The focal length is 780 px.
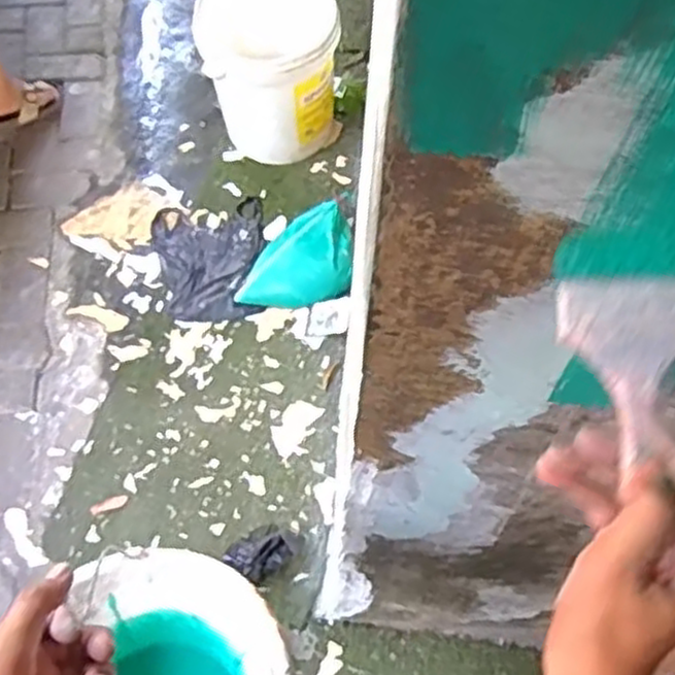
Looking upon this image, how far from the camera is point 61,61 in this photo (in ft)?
6.964

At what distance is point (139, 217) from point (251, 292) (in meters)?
0.378

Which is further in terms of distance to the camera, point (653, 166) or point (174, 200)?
point (174, 200)

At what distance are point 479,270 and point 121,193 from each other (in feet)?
5.228

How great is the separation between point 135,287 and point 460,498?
1.137 metres

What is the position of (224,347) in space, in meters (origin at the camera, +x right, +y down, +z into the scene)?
(-0.239, 0.021, 1.679)

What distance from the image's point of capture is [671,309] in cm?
42.8

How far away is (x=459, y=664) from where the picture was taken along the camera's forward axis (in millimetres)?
1323

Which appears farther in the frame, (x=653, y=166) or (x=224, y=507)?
(x=224, y=507)

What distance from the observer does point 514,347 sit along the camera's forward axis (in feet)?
1.823

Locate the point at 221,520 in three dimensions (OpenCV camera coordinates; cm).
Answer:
(-21.6, 34.0, 149.3)

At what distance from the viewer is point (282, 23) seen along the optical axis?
179.8 cm

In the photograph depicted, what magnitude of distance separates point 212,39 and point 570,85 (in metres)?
1.584

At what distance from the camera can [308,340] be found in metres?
1.663

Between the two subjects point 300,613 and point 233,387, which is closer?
point 300,613

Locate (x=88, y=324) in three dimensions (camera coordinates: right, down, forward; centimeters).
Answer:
(-53.8, -3.0, 172.6)

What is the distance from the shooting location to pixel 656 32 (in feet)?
1.049

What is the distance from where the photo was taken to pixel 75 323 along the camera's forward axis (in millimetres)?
1725

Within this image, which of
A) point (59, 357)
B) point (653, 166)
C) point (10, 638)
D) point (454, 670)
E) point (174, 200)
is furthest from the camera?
point (174, 200)

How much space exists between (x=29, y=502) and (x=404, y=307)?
1231 mm

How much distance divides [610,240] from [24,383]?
146.9cm

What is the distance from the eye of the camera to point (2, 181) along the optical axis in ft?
6.289

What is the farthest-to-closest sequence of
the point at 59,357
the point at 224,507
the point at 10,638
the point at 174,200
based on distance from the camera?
1. the point at 174,200
2. the point at 59,357
3. the point at 224,507
4. the point at 10,638
